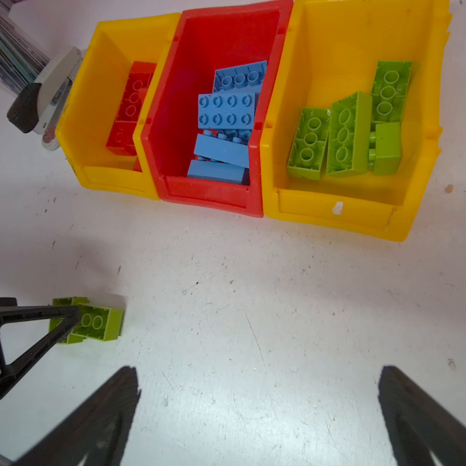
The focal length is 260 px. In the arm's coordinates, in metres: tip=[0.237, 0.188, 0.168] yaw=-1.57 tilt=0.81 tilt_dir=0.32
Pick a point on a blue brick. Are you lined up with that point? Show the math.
Blue brick: at (219, 149)
Going straight down, the gripper lands at: (306, 341)
Gap right in the image ≈ -0.068 m
Gap up in the image ≈ 0.167 m
Image right, in the arm's axes = (cos(yaw), sin(yaw)) = (cos(-1.57), sin(-1.57)) = (0.001, -1.000)
Image up, in the arm's axes = (-sin(yaw), cos(yaw)) = (1.000, 0.001)
Move = gap right × image right + gap up × image up = -0.068 × (0.001, -1.000) + 0.167 × (1.000, 0.001) = (0.167, 0.068) m
New position = tip + move = (0.237, 0.188) + (0.167, 0.068) = (0.404, 0.256) m
Length of the move = √(0.167² + 0.068²) = 0.180 m
Lined up (within 0.02 m)? 0.180 ≥ 0.02, so no
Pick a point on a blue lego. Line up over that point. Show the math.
Blue lego: at (245, 76)
Going straight down, the gripper lands at: (306, 341)
Gap right in the image ≈ -0.051 m
Gap up in the image ≈ 0.271 m
Image right, in the arm's axes = (cos(yaw), sin(yaw)) = (cos(-1.57), sin(-1.57)) = (0.001, -1.000)
Image up, in the arm's axes = (-sin(yaw), cos(yaw)) = (1.000, 0.001)
Move = gap right × image right + gap up × image up = -0.051 × (0.001, -1.000) + 0.271 × (1.000, 0.001) = (0.271, 0.051) m
New position = tip + move = (0.237, 0.188) + (0.271, 0.051) = (0.508, 0.239) m
Length of the move = √(0.271² + 0.051²) = 0.276 m
Lined up already (within 0.02 m)? 0.276 ≥ 0.02, so no
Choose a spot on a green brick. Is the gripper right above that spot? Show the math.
Green brick: at (312, 130)
Going straight down, the gripper lands at: (306, 341)
Gap right in the image ≈ 0.021 m
Gap up in the image ≈ 0.185 m
Image right, in the arm's axes = (cos(yaw), sin(yaw)) = (cos(-1.57), sin(-1.57)) = (0.001, -1.000)
Image up, in the arm's axes = (-sin(yaw), cos(yaw)) = (1.000, 0.001)
Move = gap right × image right + gap up × image up = 0.021 × (0.001, -1.000) + 0.185 × (1.000, 0.001) = (0.185, -0.021) m
New position = tip + move = (0.237, 0.188) + (0.185, -0.021) = (0.422, 0.167) m
Length of the move = √(0.185² + (-0.021)²) = 0.186 m
Lined up (within 0.02 m)? 0.186 ≥ 0.02, so no
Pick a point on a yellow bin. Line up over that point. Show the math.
Yellow bin: at (343, 34)
Going straight down, the gripper lands at: (306, 341)
Gap right in the image ≈ 0.057 m
Gap up in the image ≈ 0.254 m
Image right, in the arm's axes = (cos(yaw), sin(yaw)) = (cos(-1.57), sin(-1.57)) = (0.001, -1.000)
Image up, in the arm's axes = (-sin(yaw), cos(yaw)) = (1.000, 0.001)
Move = gap right × image right + gap up × image up = 0.057 × (0.001, -1.000) + 0.254 × (1.000, 0.001) = (0.254, -0.057) m
New position = tip + move = (0.237, 0.188) + (0.254, -0.057) = (0.491, 0.131) m
Length of the move = √(0.254² + (-0.057)²) = 0.260 m
Lined up already (within 0.02 m)? 0.260 ≥ 0.02, so no
